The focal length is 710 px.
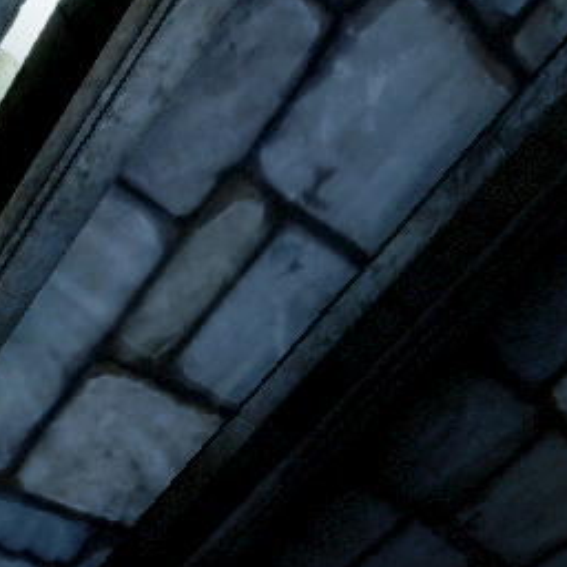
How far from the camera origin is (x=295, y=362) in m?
1.68

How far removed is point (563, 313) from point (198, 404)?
0.97 meters

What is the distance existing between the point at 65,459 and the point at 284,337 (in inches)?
23.2

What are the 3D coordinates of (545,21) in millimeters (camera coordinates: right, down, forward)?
(475, -459, 1544)

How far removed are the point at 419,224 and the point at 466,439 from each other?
2.46 ft

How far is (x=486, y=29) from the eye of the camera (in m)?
1.50

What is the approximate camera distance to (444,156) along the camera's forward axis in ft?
5.24

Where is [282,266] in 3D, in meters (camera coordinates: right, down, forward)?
(-0.01, -0.02, 1.57)

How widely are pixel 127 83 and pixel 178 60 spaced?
93mm

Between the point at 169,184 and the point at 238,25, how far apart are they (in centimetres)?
28

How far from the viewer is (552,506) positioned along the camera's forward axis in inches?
94.0

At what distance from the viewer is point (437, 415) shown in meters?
1.96

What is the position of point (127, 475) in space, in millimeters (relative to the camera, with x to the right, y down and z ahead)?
(-392, 478, 1682)

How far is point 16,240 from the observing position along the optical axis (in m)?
1.33

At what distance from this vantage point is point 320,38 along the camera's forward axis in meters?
1.40

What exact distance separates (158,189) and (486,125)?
2.24ft

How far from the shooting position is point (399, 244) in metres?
1.63

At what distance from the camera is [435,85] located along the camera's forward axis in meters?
1.52
